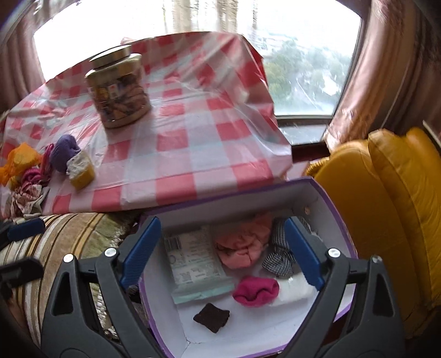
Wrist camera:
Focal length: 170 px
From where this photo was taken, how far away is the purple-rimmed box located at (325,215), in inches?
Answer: About 10.3 inches
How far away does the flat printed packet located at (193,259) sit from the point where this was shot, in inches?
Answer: About 10.1 inches
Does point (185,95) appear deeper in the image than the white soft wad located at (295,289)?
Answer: Yes
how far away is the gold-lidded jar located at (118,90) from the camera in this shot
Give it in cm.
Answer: About 26.2 centimeters
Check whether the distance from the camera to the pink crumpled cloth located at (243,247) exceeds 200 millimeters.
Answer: Yes
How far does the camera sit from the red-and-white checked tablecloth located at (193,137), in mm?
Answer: About 295 millimeters
